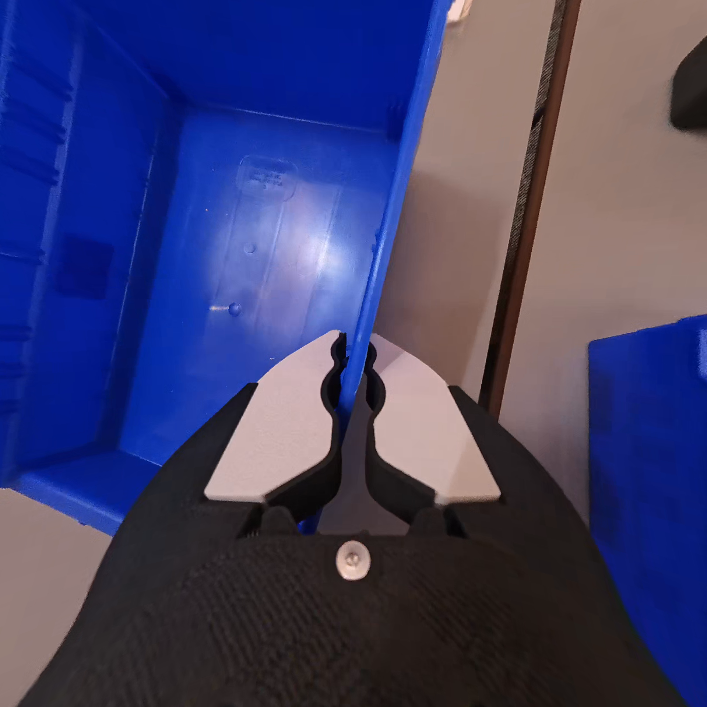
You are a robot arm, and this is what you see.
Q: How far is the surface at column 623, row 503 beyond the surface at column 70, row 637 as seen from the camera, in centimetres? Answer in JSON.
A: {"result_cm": 13.2}
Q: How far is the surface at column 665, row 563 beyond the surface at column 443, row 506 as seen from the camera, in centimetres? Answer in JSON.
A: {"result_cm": 8.2}
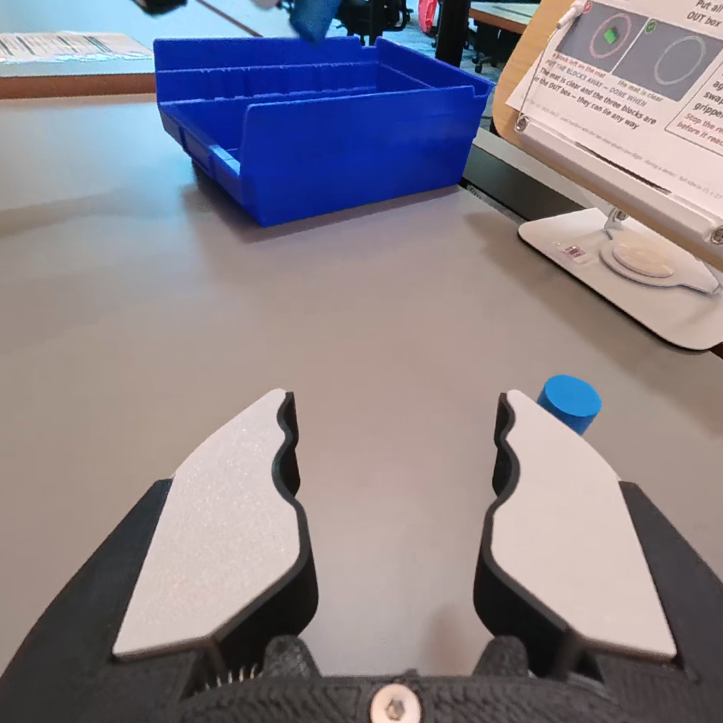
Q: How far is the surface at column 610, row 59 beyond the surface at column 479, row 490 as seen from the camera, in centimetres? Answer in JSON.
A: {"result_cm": 10.8}
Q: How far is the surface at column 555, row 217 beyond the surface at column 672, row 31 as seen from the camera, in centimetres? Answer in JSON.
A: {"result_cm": 18.4}
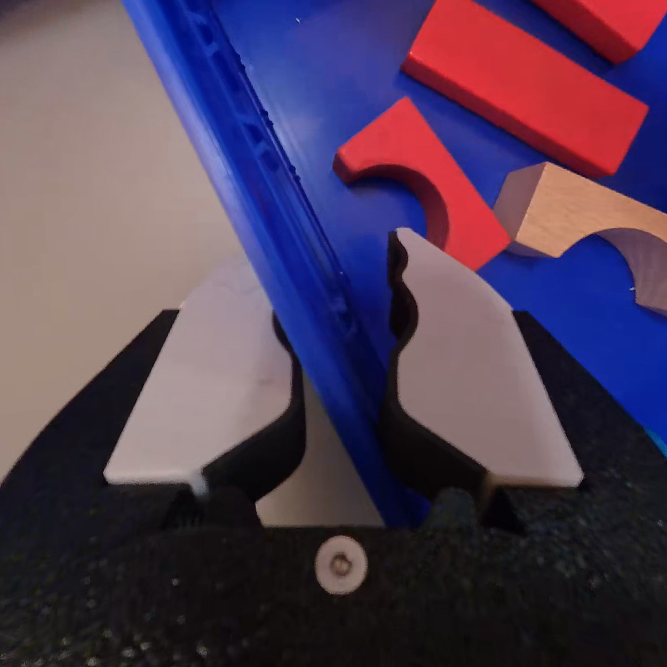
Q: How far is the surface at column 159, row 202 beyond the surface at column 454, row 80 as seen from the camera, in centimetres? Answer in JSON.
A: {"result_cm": 2.4}
